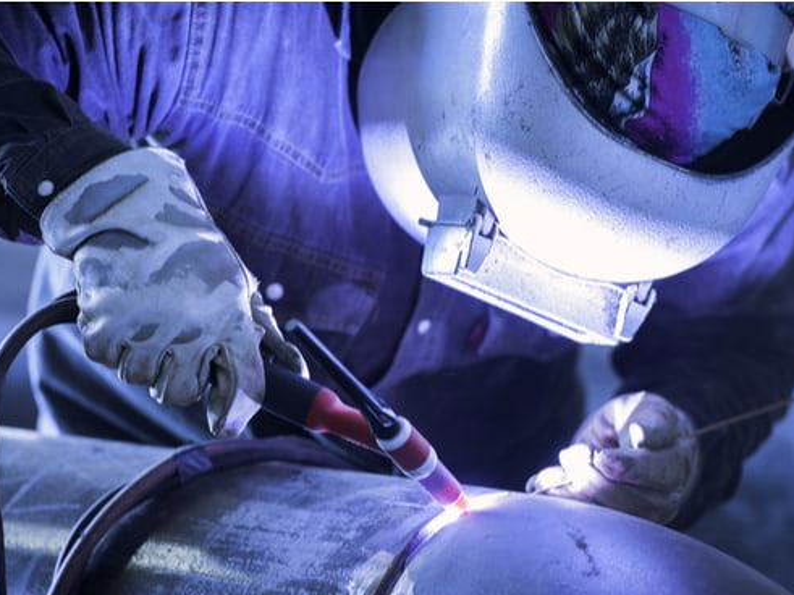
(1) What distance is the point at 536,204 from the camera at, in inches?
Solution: Somewhere near 47.6 inches.
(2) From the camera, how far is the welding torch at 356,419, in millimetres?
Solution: Looks like 1160 millimetres.
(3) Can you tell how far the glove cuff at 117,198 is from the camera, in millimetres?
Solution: That's 1160 millimetres.
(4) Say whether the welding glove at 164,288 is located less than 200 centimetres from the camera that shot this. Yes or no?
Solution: Yes.
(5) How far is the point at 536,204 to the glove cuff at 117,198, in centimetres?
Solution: Approximately 31.7 centimetres.
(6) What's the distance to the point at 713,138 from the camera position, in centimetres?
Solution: 123.4 centimetres, roughly.
